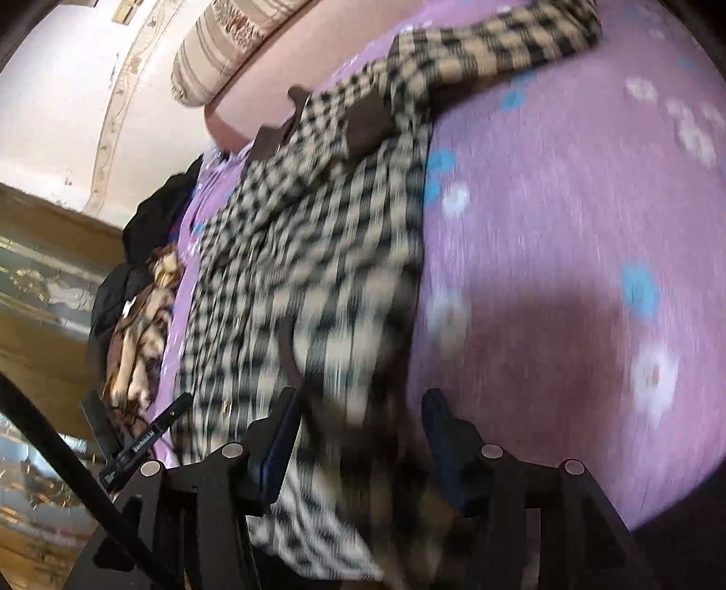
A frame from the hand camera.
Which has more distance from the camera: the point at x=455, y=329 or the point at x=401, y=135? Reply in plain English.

Probably the point at x=401, y=135.

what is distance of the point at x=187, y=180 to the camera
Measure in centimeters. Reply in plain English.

The depth is 80.9 cm.

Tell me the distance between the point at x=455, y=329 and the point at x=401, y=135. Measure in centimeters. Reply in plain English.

15.9 cm or so.

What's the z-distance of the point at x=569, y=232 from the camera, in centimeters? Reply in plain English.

9.8 cm, roughly.

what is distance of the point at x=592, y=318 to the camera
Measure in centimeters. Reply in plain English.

I'd say 8.3 cm.

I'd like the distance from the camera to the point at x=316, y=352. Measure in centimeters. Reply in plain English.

The depth is 14.4 cm.

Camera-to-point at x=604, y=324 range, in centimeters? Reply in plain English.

Around 7.9 cm.

